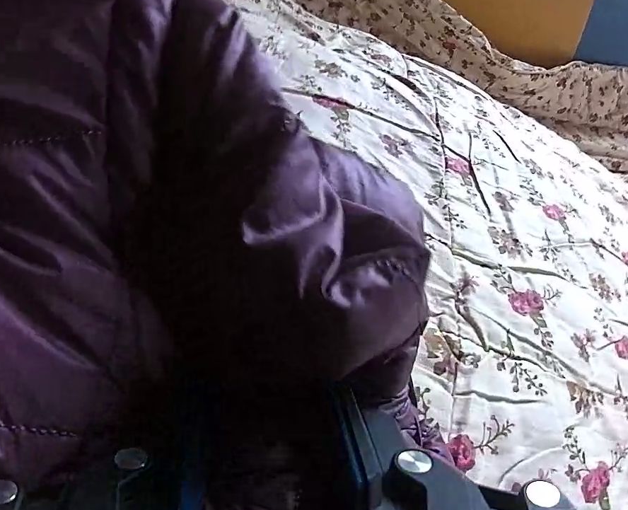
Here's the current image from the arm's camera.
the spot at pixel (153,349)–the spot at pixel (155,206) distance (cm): 3.2
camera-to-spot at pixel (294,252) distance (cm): 8.3
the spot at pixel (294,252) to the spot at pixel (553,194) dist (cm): 32.0
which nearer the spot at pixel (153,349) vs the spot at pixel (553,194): spot at pixel (153,349)
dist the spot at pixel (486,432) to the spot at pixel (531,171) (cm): 24.8
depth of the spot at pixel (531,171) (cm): 33.2
